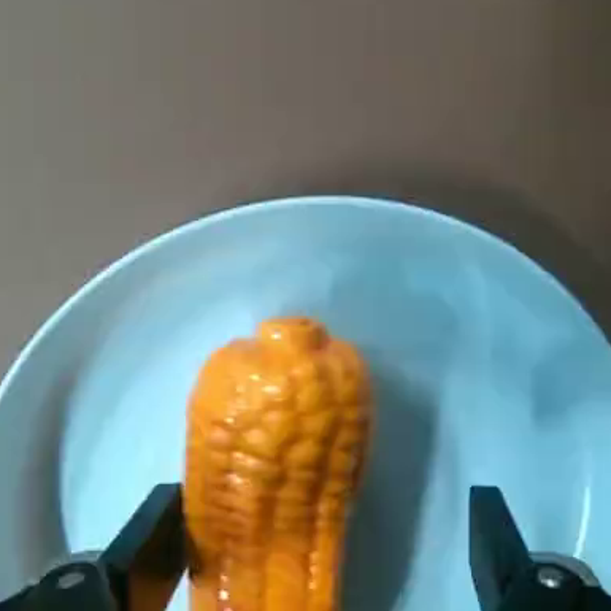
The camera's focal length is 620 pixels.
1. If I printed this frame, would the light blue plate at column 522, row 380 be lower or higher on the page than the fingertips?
The light blue plate at column 522, row 380 is higher in the frame.
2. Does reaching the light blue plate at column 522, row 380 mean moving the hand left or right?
I'm going with right.
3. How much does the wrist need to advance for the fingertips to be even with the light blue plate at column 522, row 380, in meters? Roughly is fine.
0.03m along the approach axis.
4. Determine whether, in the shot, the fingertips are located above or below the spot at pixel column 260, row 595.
The fingertips appear above the spot at pixel column 260, row 595 in the shot.
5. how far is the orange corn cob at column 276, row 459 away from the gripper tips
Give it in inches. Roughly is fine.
My estimate: 1in.
